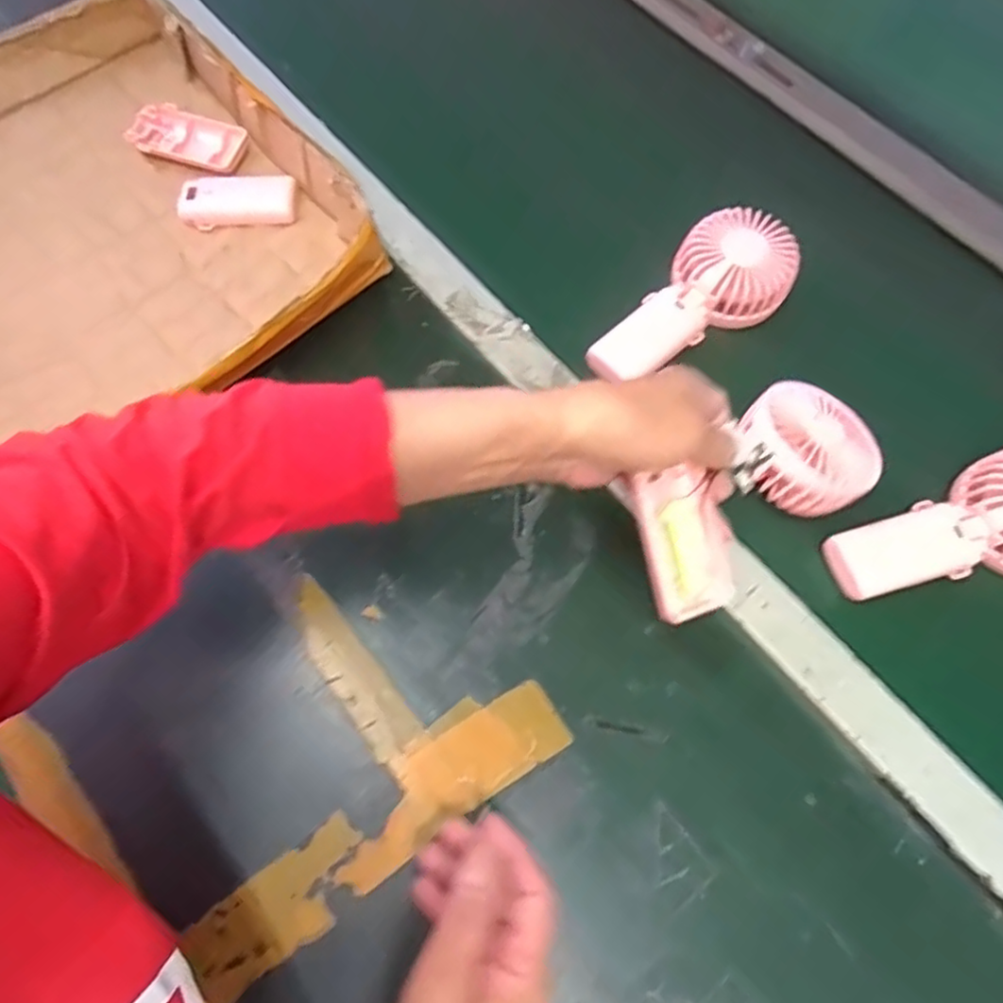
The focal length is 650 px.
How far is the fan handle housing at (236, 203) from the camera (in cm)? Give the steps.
Edges: (176, 205), (295, 200)
Actual size ≈ 9.7 cm
Size in pixels = √((295 − 176)² + (205 − 200)²) = 119 px
Distance from the camera = focal length × actual size ÷ size in pixels = 650 × 9.7 ÷ 119 = 53.0 cm
